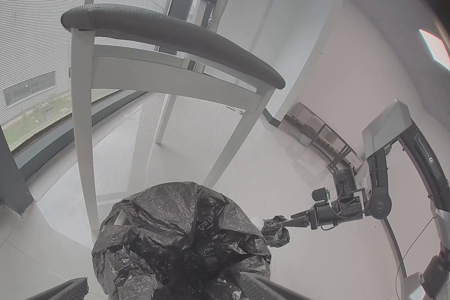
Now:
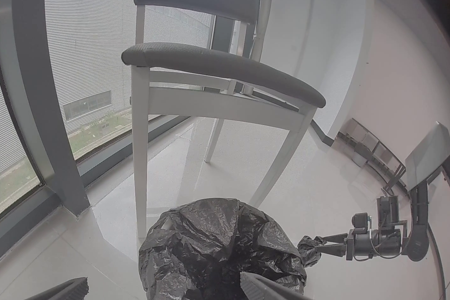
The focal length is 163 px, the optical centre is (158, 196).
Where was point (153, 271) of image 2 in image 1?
[111, 277]
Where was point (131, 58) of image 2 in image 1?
[73, 19]
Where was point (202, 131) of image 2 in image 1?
[151, 111]
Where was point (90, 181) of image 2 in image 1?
[31, 173]
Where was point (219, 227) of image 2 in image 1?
[178, 214]
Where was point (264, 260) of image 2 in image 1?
[226, 242]
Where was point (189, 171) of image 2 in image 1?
[140, 154]
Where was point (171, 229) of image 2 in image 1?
[126, 224]
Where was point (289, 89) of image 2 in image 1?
[250, 67]
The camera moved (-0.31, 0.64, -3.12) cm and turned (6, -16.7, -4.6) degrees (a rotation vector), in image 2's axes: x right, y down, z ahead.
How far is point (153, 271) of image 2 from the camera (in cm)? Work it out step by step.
Same point in image 1: (111, 277)
Lens distortion: too large to triangulate
Estimated depth ≈ 18.0 cm
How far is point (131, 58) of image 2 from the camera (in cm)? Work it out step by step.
Same point in image 1: (73, 19)
Lens distortion: too large to triangulate
Estimated depth ≈ 16.8 cm
